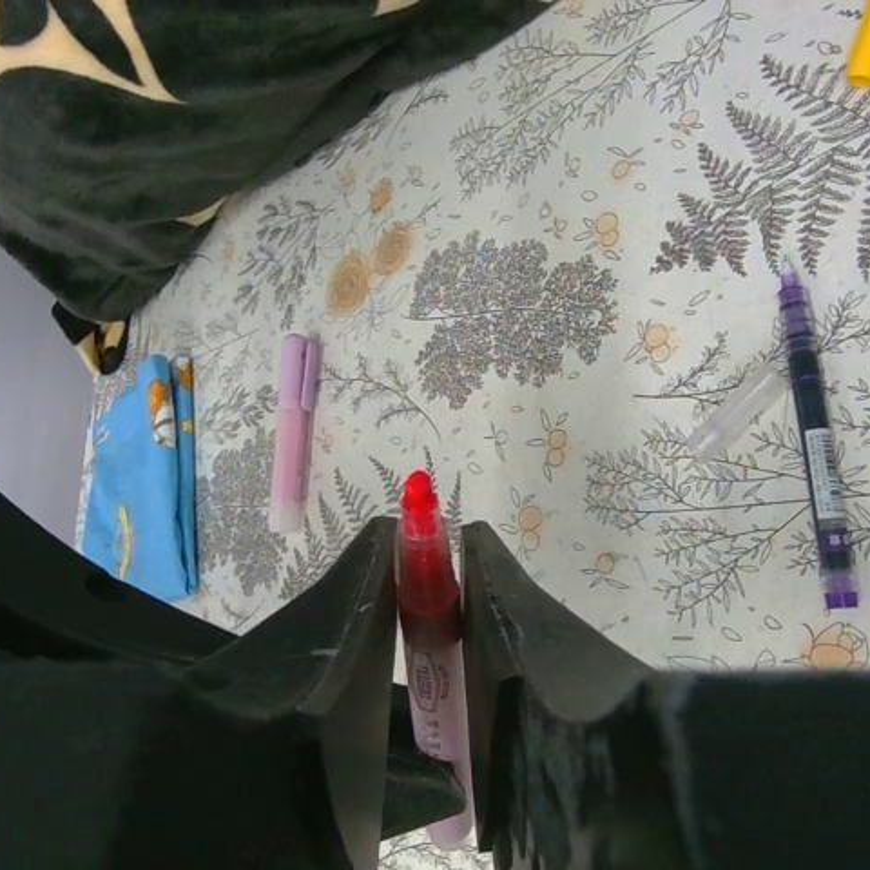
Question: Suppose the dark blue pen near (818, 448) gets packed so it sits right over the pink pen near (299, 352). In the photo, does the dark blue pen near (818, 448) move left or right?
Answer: Left.

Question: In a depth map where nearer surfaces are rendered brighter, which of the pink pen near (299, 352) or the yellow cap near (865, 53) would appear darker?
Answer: The pink pen.

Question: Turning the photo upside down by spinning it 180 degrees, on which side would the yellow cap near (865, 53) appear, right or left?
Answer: Left.

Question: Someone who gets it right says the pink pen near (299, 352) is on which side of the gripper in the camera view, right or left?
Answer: Left.

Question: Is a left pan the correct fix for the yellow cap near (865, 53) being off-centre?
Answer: No.

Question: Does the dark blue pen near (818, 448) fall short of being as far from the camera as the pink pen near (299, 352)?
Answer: Yes.

